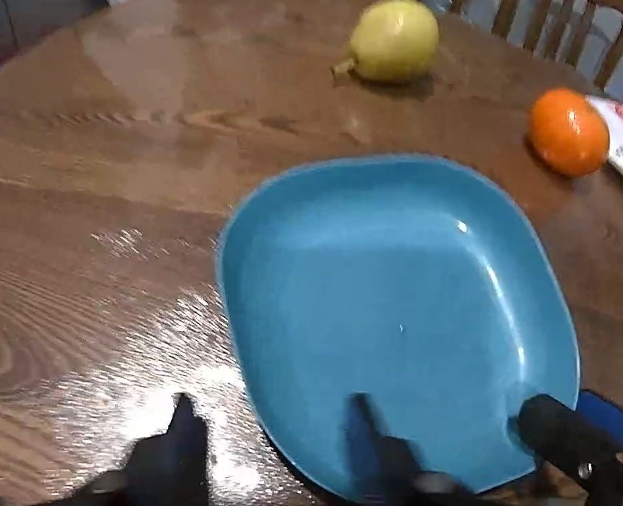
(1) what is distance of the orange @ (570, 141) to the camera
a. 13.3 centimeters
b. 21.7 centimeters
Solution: b
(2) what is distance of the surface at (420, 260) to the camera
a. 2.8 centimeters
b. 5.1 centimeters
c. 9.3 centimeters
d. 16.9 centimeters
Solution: d
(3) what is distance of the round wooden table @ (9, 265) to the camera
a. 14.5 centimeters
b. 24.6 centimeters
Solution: a
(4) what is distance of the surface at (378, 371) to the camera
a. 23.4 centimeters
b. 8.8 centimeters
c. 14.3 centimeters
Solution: c
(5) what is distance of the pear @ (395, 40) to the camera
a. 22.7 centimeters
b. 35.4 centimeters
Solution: a
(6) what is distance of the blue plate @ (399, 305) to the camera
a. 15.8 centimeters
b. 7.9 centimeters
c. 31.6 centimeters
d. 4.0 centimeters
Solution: a
